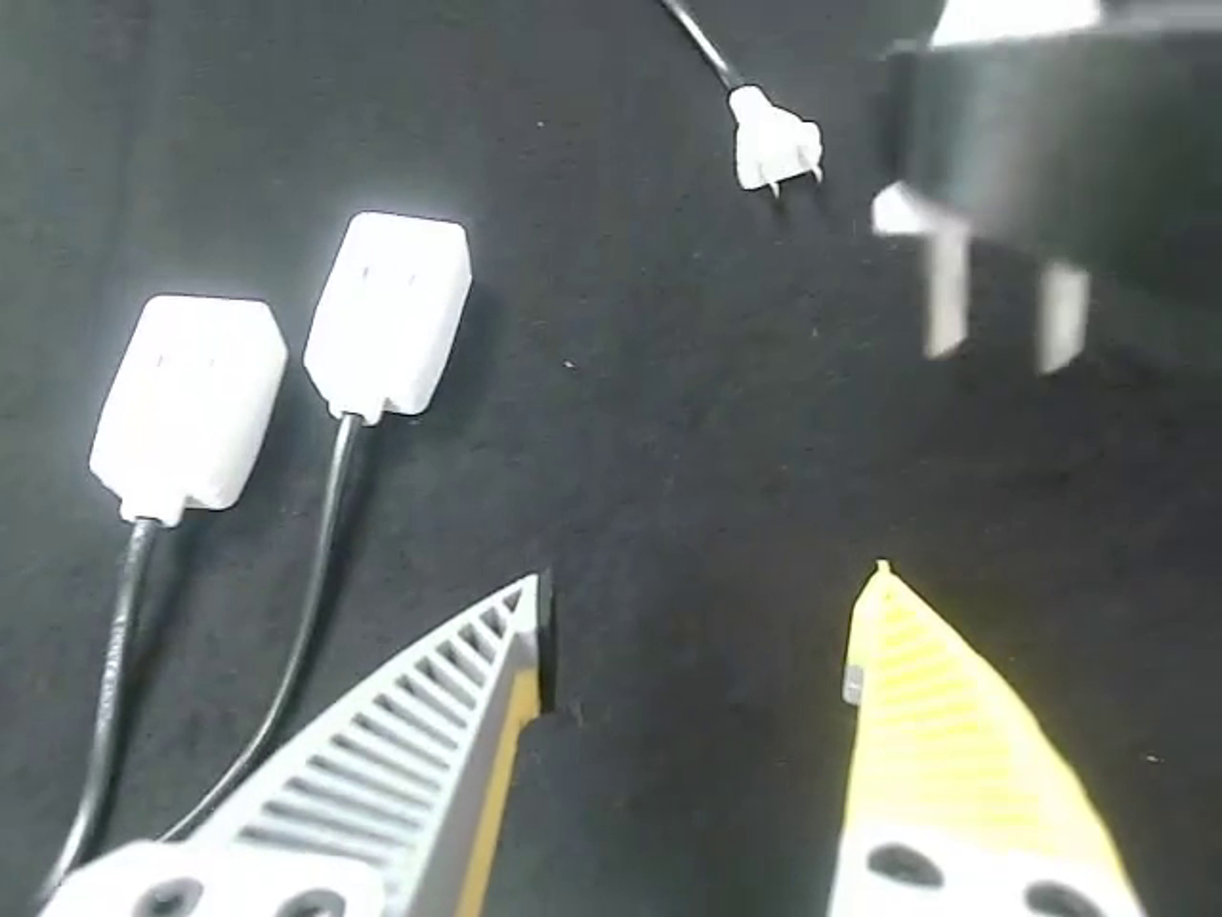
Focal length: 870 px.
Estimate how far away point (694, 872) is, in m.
0.170
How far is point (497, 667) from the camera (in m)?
0.101
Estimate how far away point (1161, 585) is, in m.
0.202
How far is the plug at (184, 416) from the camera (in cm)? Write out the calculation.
True size: about 5.4 cm
Endpoints: (154, 518), (220, 298)
Size in pixels = sqrt((220 - 154)^2 + (518 - 298)^2) = 230 px
Distance = focal length * true size / size in pixels = 870 * 5.4 / 230 = 20.4 cm
